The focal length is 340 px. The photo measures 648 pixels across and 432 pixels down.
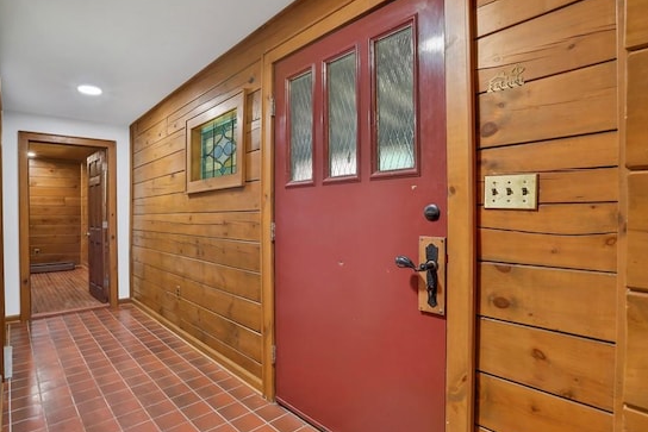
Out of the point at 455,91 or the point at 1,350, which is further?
the point at 1,350

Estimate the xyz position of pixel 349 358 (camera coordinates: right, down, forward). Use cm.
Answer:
(12, 69, 163)

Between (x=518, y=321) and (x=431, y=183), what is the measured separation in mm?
550

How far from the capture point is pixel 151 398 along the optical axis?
2062 millimetres

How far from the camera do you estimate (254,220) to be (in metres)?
2.20

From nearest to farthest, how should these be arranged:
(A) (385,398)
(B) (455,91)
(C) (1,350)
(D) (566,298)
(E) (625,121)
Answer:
(E) (625,121), (D) (566,298), (B) (455,91), (A) (385,398), (C) (1,350)

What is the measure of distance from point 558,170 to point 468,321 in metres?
0.56

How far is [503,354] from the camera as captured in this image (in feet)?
3.83

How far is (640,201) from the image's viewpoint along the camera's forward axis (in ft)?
2.59

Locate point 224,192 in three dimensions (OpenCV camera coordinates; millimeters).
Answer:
(-748, -177, 2495)

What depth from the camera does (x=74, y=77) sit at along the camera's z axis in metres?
2.75

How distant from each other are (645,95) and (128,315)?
442 cm

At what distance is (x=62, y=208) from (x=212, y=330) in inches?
265

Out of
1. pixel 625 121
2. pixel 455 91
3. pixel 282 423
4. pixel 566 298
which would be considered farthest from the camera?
pixel 282 423

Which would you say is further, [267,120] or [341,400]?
[267,120]

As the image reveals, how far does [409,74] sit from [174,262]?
273 cm

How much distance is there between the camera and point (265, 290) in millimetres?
2076

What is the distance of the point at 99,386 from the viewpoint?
217 cm

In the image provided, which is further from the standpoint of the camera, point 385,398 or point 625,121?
point 385,398

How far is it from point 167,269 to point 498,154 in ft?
10.4

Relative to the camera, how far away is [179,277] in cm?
312

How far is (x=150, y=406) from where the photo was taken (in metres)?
1.96

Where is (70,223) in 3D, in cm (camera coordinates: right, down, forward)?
(-566, 16, 724)
